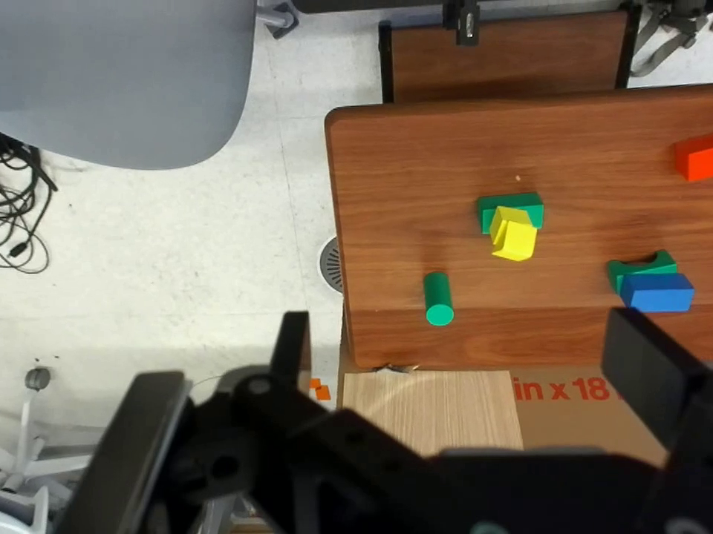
> depth check: pixel column 429, row 498 beyond the brown wood-grain table near column 412, row 164? (Y/N)
N
> depth check: pixel column 226, row 418 beyond pixel column 34, row 171? (Y/N)
N
> depth check: pixel column 165, row 275 beyond pixel column 359, row 351? (Y/N)
Y
> depth check: pixel column 212, row 192 beyond pixel column 659, row 58? (Y/N)
Y
> Estimate the distance that separates the brown wood-grain table near column 412, row 164 and pixel column 34, row 171. Give it in m. Roughly is fine. Number only.
1.31
> In the actual world, pixel column 429, row 498 is how far from pixel column 226, row 418 (m)? Roughly is fine. Number only.
0.05
